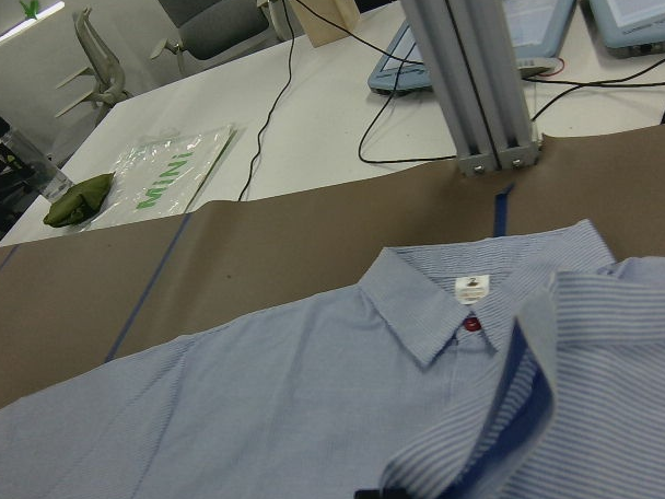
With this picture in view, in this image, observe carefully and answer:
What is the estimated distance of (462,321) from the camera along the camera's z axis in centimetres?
36.3

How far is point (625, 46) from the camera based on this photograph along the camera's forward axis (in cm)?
61.7

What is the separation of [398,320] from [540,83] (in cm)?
45.8

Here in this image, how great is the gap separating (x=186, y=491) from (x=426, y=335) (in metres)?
0.213

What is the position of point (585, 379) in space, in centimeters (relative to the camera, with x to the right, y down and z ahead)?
(13.9, 7.1, 27.7)

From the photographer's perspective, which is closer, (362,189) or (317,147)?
(362,189)

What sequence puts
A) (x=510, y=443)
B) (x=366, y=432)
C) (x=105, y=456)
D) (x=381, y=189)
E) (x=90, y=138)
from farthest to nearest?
(x=90, y=138)
(x=381, y=189)
(x=105, y=456)
(x=366, y=432)
(x=510, y=443)

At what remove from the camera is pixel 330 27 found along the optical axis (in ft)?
3.493

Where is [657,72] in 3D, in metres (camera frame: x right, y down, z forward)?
(0.384, -0.209, 0.590)

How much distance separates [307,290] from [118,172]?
2.759ft

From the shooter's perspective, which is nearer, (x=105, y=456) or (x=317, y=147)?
(x=105, y=456)

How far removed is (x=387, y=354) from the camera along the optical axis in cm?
37.8

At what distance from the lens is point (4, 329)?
2.235ft

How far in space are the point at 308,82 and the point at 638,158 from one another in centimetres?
72.5

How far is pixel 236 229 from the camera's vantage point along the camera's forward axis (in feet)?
1.915

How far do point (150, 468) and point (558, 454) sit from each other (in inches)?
12.26

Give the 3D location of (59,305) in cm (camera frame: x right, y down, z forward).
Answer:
(-35.1, 7.3, 65.4)

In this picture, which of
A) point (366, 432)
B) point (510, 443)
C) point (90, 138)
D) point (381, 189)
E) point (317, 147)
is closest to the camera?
point (510, 443)

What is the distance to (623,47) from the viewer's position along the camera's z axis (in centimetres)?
62.6

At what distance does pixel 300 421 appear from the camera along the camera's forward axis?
37.4cm

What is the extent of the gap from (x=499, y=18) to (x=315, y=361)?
288 millimetres

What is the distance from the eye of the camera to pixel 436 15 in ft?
1.175

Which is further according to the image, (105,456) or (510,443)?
(105,456)
